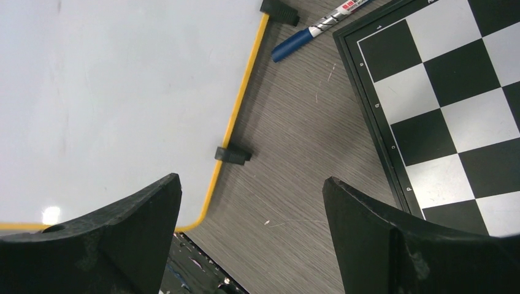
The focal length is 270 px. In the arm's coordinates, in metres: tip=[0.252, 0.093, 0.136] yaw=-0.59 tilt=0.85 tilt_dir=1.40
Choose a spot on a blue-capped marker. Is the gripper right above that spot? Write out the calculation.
Blue-capped marker: pixel (316, 29)
Going straight down, the gripper lands at: (307, 155)
Offset right in the image ~ 0.009 m
Offset up in the image ~ 0.113 m
Image right, in the arm's axes = (cos(yaw), sin(yaw)) = (cos(-0.59), sin(-0.59)) = (0.831, -0.556)
Image up, in the arm's axes = (-sin(yaw), cos(yaw)) = (0.556, 0.831)
Move = offset right * image right + offset up * image up = 0.009 * (0.831, -0.556) + 0.113 * (0.556, 0.831) = (0.070, 0.089) m
New position = tip + move = (0.252, 0.093) + (0.070, 0.089) = (0.322, 0.182) m
Length of the move = sqrt(0.070**2 + 0.089**2) = 0.113 m
Lined up (within 0.02 m)? 0.113 >= 0.02, so no
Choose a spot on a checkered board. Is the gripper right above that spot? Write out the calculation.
Checkered board: pixel (453, 91)
Going straight down, the gripper lands at: (307, 155)
Offset right in the image ~ 0.112 m
Offset up in the image ~ 0.054 m
Image right, in the arm's axes = (cos(yaw), sin(yaw)) = (cos(-0.59), sin(-0.59)) = (0.831, -0.556)
Image up, in the arm's axes = (-sin(yaw), cos(yaw)) = (0.556, 0.831)
Move = offset right * image right + offset up * image up = 0.112 * (0.831, -0.556) + 0.054 * (0.556, 0.831) = (0.123, -0.017) m
New position = tip + move = (0.252, 0.093) + (0.123, -0.017) = (0.375, 0.076) m
Length of the move = sqrt(0.123**2 + (-0.017)**2) = 0.124 m
Lined up (within 0.02 m)? 0.124 >= 0.02, so no
